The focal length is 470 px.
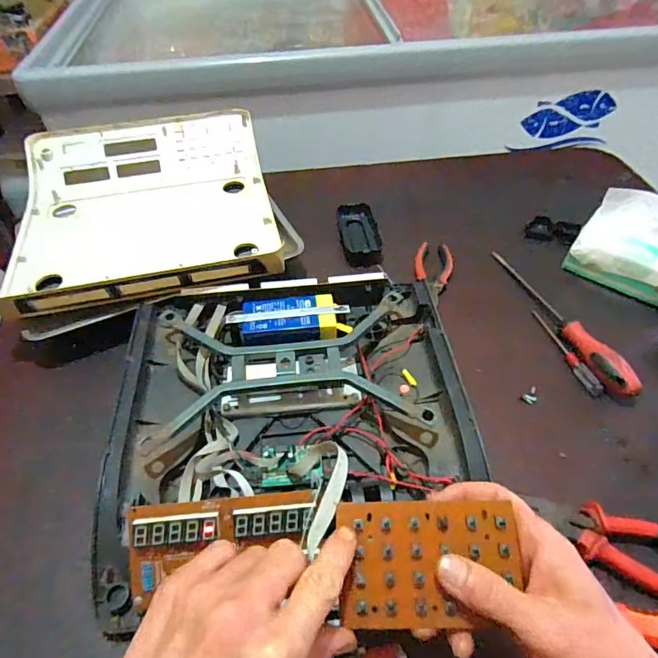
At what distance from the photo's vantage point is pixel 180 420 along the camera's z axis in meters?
0.41

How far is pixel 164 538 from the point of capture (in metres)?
0.35

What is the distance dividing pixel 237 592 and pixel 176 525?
0.15 metres

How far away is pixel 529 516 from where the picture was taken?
299mm

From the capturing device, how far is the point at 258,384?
45.1cm

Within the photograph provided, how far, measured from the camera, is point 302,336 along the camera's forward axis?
49.8cm

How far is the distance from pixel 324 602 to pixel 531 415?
0.33 m

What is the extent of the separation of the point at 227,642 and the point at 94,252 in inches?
21.08

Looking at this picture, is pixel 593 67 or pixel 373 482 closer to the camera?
pixel 373 482

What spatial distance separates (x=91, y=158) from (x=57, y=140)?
55 millimetres

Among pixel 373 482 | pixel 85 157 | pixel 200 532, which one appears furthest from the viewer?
pixel 85 157

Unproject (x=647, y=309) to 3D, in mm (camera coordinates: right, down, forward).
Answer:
(387, -24, 582)

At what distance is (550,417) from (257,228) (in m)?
0.42

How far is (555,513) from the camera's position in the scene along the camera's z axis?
41.7 centimetres

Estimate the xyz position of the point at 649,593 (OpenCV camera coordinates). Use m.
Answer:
(0.248, 0.205, 0.375)

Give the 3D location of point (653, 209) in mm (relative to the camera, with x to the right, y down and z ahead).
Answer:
(388, -144, 569)

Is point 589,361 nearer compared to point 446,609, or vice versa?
point 446,609

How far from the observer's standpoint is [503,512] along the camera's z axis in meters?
0.30

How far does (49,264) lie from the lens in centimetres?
58.5

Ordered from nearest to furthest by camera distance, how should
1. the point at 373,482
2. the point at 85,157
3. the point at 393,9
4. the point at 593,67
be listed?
the point at 373,482 < the point at 85,157 < the point at 593,67 < the point at 393,9

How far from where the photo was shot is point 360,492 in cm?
38.8

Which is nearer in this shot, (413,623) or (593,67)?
(413,623)

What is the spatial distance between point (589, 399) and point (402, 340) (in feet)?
0.68
